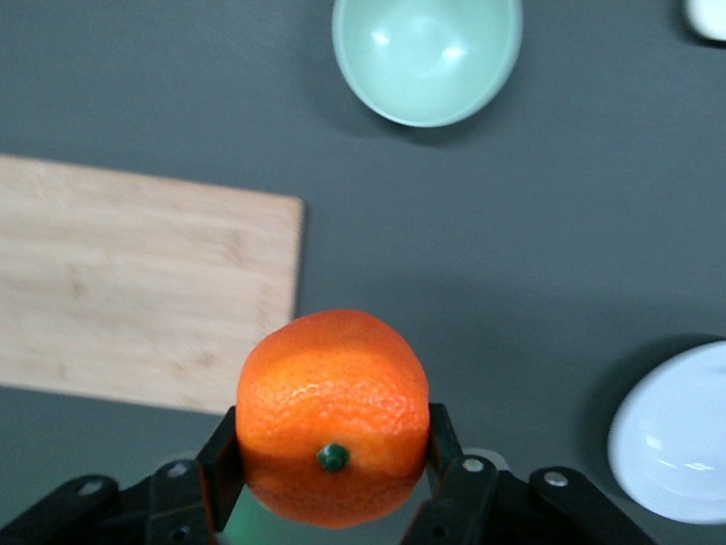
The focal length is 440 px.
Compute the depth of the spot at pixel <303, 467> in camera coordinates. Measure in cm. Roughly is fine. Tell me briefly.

Measured from the camera, the spot at pixel <303, 467> is 12 cm away.

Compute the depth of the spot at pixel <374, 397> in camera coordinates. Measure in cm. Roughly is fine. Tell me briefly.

Measured from the camera, the spot at pixel <374, 397> is 13 cm away.

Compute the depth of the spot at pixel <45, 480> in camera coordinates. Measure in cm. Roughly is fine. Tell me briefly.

Measured from the camera, the spot at pixel <45, 480> is 51 cm away.

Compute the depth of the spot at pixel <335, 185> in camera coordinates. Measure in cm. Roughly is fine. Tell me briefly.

Measured from the camera, the spot at pixel <335, 185> is 41 cm away.

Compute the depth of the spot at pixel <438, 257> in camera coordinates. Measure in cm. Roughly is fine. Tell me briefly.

Measured from the camera, the spot at pixel <438, 257> is 43 cm away.

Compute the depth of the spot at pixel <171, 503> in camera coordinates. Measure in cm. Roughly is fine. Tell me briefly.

Measured from the camera, the spot at pixel <171, 503> is 10 cm away.

